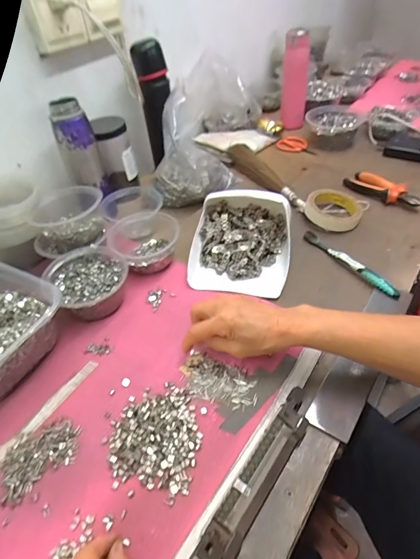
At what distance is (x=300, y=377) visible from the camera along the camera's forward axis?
41.7cm

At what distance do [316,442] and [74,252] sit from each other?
41.7 centimetres

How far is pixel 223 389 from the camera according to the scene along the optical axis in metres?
0.413

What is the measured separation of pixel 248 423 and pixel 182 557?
0.134 meters

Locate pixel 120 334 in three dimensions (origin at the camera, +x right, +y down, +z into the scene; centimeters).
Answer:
(-12.5, 7.6, 48.7)

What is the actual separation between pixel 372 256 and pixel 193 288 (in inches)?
11.45

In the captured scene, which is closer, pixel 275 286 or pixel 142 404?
pixel 142 404

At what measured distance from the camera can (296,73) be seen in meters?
0.903

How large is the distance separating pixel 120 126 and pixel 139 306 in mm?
388

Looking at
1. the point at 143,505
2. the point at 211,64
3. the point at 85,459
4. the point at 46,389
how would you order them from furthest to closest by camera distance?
the point at 211,64 > the point at 46,389 > the point at 85,459 > the point at 143,505

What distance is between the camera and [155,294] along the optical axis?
1.732 ft

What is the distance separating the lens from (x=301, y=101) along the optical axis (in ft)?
3.144

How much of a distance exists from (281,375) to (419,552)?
0.261 meters

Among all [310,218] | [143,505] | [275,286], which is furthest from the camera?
[310,218]

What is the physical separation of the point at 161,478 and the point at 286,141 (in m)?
0.802

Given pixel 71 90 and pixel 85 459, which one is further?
pixel 71 90

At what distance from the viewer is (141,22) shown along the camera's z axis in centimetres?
70.3

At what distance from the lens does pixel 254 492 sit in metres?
0.330

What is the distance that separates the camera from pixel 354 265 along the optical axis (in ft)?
1.760

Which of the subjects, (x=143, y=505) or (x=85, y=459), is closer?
(x=143, y=505)

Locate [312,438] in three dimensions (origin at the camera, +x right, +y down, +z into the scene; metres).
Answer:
(0.110, 0.171, 0.376)

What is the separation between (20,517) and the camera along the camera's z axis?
33.7 centimetres

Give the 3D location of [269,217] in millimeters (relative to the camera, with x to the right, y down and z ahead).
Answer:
(100, -105, 591)
